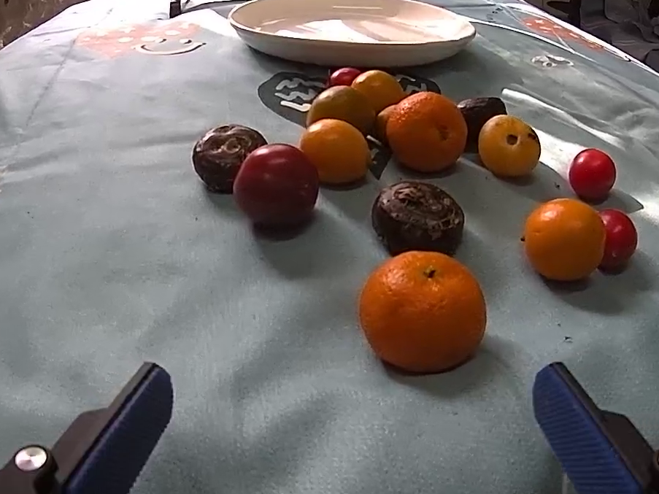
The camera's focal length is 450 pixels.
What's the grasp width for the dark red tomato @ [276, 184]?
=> About 3.9cm
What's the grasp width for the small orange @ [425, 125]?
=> About 4.6cm
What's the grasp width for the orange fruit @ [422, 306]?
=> About 4.3cm
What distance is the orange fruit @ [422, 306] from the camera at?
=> About 13.9cm
